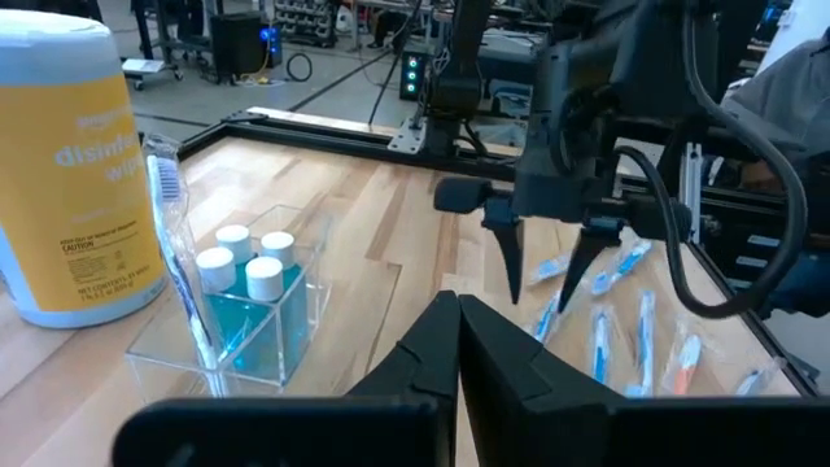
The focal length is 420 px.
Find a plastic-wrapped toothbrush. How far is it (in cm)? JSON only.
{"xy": [627, 260], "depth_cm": 49.9}
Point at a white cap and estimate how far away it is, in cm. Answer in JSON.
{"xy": [263, 270], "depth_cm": 26.3}
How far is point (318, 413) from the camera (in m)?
0.035
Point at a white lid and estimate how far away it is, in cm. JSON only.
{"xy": [278, 240], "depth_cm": 29.3}
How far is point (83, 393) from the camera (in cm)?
28.2
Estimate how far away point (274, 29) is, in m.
4.048
